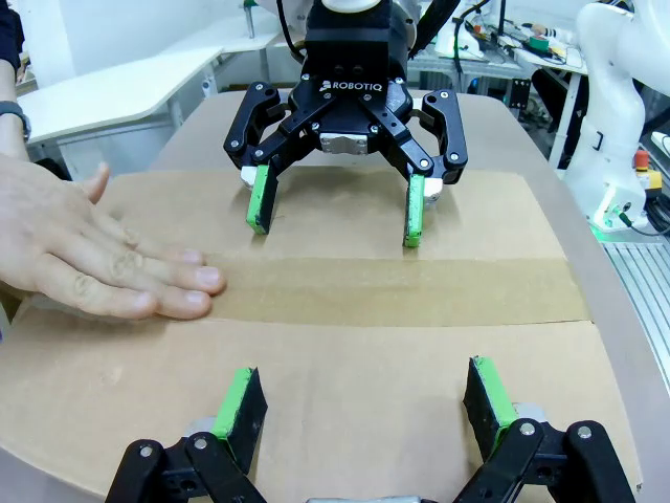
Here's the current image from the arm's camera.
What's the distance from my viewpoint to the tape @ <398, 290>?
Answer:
19.7 cm
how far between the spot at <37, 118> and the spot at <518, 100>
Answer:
182.3 cm
